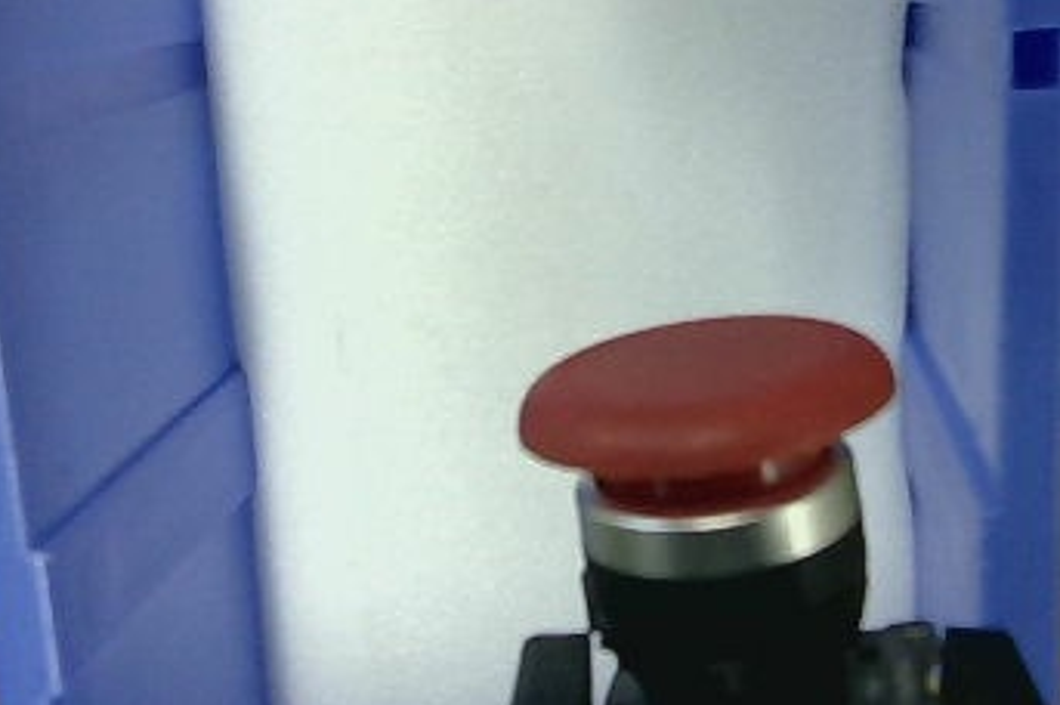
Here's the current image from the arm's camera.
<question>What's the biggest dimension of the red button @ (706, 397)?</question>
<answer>I'd guess 3.4 cm.</answer>
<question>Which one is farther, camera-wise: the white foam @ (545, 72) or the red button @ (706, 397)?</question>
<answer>It would be the white foam.</answer>
